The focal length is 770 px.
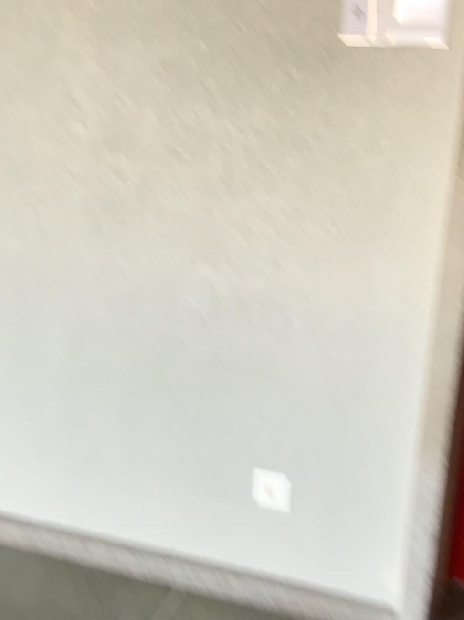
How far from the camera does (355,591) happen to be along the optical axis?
1.96 meters

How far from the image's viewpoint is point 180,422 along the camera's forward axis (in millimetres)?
2002

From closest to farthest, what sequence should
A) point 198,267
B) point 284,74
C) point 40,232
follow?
point 284,74, point 198,267, point 40,232

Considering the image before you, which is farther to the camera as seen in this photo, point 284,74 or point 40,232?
point 40,232

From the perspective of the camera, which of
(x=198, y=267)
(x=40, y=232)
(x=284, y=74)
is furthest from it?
(x=40, y=232)

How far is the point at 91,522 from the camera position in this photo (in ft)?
7.21

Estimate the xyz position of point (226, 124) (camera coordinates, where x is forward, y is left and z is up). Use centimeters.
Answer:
(174, 1, 42)

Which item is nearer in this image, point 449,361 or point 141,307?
point 449,361

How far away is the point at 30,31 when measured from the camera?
1854mm

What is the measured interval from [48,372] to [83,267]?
0.33 m

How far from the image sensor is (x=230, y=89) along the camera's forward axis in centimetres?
172

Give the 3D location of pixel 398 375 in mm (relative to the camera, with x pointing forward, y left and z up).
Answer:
(1755, -386, -152)

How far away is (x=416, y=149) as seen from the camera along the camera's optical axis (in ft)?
5.28

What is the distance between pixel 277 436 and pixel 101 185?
752 millimetres

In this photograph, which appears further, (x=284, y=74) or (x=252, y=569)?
(x=252, y=569)

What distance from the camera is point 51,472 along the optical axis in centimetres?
220

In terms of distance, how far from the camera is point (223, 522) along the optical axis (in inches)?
80.2

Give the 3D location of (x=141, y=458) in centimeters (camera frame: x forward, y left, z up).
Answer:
(208, 24, -40)

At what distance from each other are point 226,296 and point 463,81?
718 mm

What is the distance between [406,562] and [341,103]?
1.10 metres

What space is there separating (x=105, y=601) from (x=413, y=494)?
0.87 m

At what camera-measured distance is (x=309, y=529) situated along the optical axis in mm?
1953

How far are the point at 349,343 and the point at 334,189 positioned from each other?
357mm
